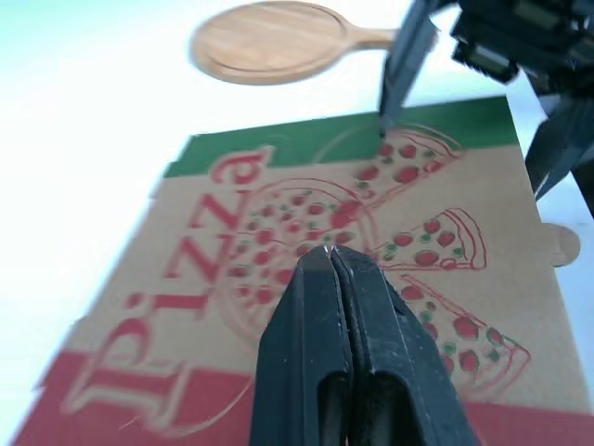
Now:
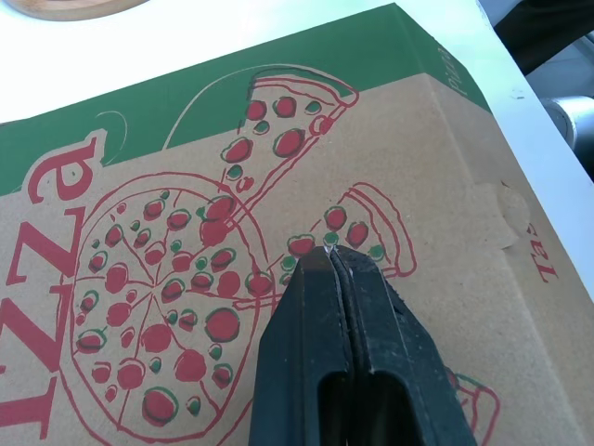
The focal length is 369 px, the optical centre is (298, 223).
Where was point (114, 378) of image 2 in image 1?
[252, 296]
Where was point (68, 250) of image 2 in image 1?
[234, 214]
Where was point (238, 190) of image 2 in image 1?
[363, 197]
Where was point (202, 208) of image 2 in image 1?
[334, 205]
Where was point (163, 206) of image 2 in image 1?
[306, 199]
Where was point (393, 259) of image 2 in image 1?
[469, 258]
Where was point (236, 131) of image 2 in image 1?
[368, 161]
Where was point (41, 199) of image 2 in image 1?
[220, 181]
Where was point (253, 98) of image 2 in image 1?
[385, 142]
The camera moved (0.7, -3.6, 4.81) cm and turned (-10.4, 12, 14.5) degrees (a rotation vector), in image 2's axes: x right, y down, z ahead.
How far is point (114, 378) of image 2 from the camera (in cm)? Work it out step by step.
Same point in image 1: (252, 296)
Lens distortion: small
Without the rotation = (252, 296) rotated by (10.4, -12, -14.5) degrees = (185, 250)
Parallax in y = 250 − 378 = -128 px
Pixels from centre = 250 − 223 = 27 px
Depth = (focal length × move down − pixels from centre × move ahead) ÷ parallax = (369 × (-3.6) − 27 × 4.81) ÷ (-128) = (-1328.4 − 129.87) ÷ (-128) = -1458.27 ÷ (-128) = 11.4 cm
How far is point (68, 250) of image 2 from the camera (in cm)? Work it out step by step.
Same point in image 1: (234, 214)
Lens distortion: small
Without the rotation = (234, 214) rotated by (10.4, -12, -14.5) degrees = (140, 172)
Parallax in y = 172 − 250 = -78 px
Pixels from centre = 172 − 223 = -51 px
Depth = (focal length × move down − pixels from centre × move ahead) ÷ parallax = (369 × (-3.6) − (-51) × 4.81) ÷ (-78) = (-1328.4 − (-245.31)) ÷ (-78) = -1083.09 ÷ (-78) = 13.9 cm
